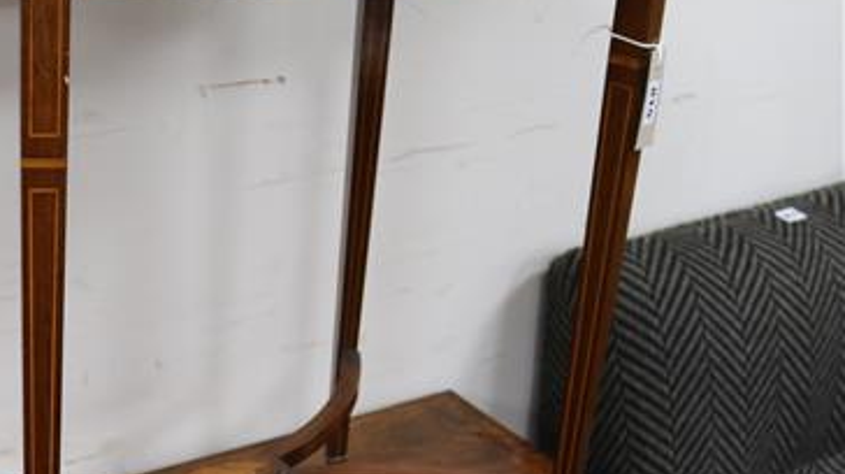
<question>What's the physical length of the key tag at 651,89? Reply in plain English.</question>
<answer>I make the key tag at 651,89 about 0.08 m.</answer>
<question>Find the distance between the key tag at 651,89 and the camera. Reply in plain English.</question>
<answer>Maybe 1.78 m.</answer>
